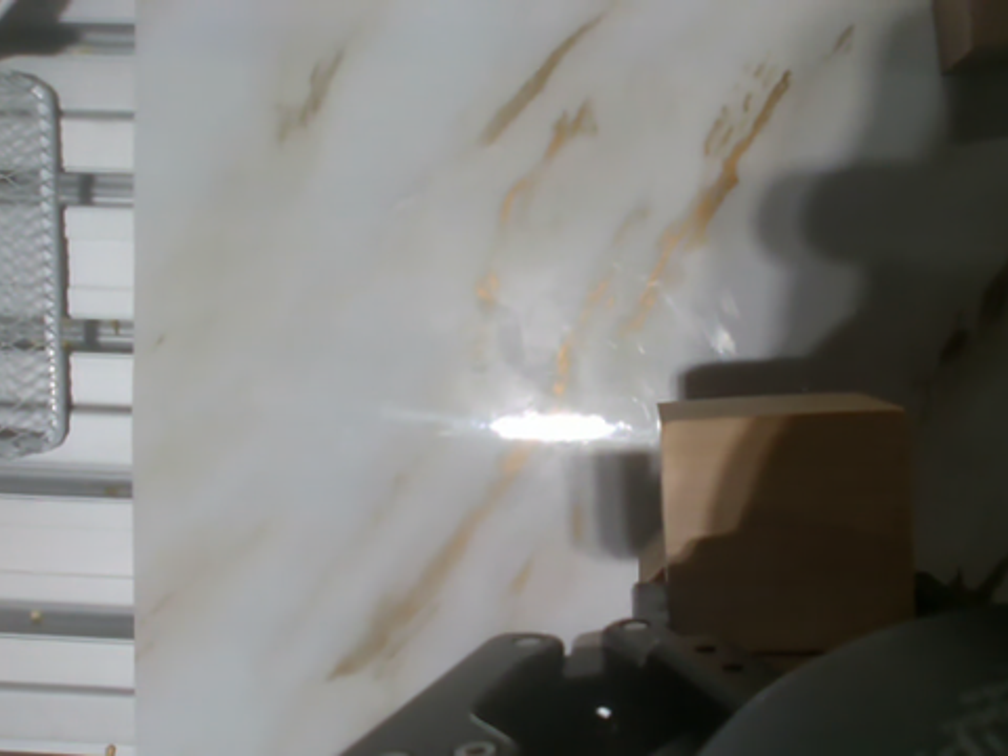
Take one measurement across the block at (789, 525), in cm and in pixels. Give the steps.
True size: about 4.9 cm
Edge pixels: (664, 525), (910, 525)
Size in pixels = 910 - 664 = 246 px
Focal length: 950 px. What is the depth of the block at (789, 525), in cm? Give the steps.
Depth = focal length * true size / size in pixels = 950 * 4.9 / 246 = 18.9 cm
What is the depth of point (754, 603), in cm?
19.4
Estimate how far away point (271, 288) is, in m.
0.29
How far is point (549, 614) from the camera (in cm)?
29.4
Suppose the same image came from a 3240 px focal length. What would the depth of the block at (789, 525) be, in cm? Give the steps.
Depth = focal length * true size / size in pixels = 3240 * 4.9 / 246 = 64.5 cm
